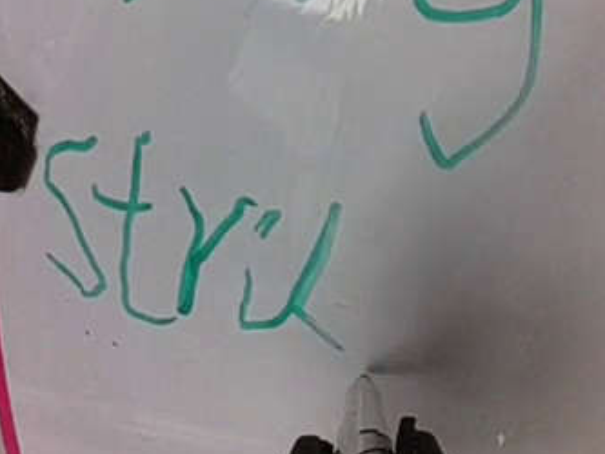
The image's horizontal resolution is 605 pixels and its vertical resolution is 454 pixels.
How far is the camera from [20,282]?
0.163 meters

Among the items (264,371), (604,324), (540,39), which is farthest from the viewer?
(264,371)

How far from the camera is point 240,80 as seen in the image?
0.125 m

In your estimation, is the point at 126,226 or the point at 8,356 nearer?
the point at 126,226

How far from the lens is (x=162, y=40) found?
12.5 centimetres

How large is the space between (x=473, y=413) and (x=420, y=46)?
0.294 ft

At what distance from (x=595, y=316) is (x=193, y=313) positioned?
0.095 meters

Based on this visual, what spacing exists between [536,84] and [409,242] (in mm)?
42

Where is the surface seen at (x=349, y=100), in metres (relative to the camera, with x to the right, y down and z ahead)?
(0.009, -0.025, 0.122)

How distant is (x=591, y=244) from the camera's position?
122mm

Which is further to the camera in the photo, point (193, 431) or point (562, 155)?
point (193, 431)

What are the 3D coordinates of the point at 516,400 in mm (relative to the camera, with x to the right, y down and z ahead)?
(51, 43, 143)

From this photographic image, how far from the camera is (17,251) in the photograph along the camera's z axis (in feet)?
0.521

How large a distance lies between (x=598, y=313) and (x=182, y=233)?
0.096 m

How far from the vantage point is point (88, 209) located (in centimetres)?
14.7

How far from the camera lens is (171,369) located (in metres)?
0.162

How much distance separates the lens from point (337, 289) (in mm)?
140

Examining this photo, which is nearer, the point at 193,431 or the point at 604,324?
the point at 604,324

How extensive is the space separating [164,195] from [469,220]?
68 millimetres

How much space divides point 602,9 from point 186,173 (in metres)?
0.093

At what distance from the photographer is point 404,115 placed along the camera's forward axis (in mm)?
120

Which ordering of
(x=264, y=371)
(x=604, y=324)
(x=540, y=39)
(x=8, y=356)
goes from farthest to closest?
(x=8, y=356), (x=264, y=371), (x=604, y=324), (x=540, y=39)

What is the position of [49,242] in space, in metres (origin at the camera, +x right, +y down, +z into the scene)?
(-0.065, 0.005, 0.154)
